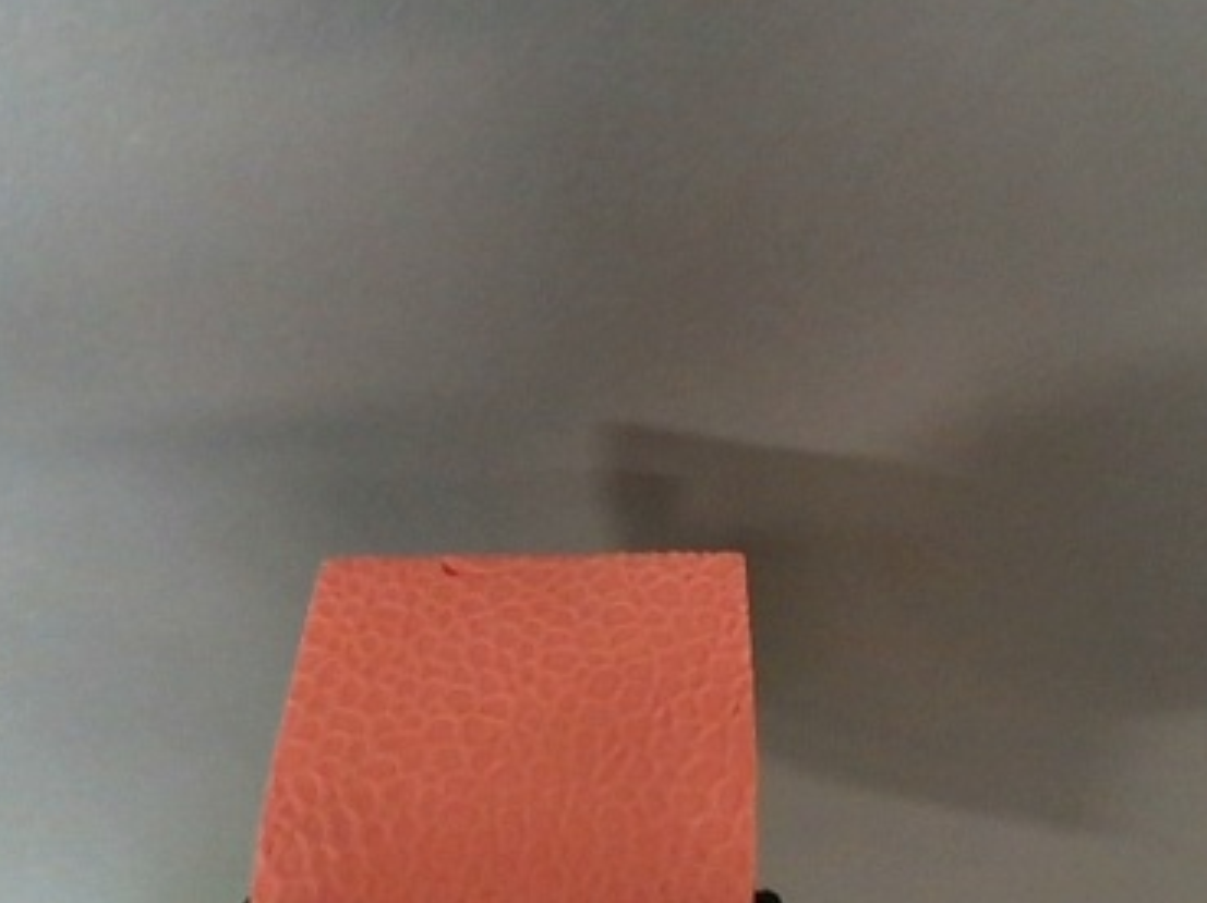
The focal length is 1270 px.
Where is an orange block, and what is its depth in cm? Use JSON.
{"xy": [505, 783], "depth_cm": 15.0}
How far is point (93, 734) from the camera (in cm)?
33.1
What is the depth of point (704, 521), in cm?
23.2
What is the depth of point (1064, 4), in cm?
16.4
